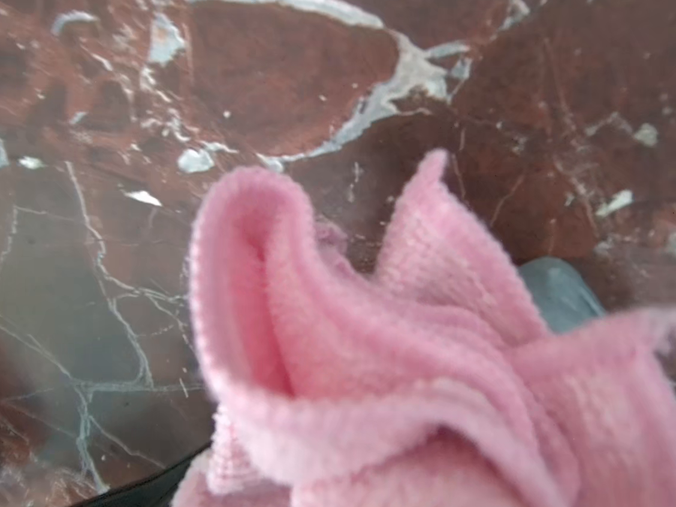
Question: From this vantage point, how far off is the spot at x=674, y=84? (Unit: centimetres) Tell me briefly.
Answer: The spot at x=674, y=84 has a depth from the camera of 7.5 cm.

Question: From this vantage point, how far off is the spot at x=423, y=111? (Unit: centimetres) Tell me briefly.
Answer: The spot at x=423, y=111 has a depth from the camera of 9.6 cm.

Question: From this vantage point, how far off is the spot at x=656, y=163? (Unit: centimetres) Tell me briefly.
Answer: The spot at x=656, y=163 has a depth from the camera of 8.1 cm.

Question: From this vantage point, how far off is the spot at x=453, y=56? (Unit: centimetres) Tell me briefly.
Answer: The spot at x=453, y=56 has a depth from the camera of 8.9 cm.

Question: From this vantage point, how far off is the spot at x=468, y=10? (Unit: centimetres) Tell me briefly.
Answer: The spot at x=468, y=10 has a depth from the camera of 8.4 cm.

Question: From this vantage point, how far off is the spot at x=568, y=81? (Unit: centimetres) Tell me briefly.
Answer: The spot at x=568, y=81 has a depth from the camera of 8.2 cm.

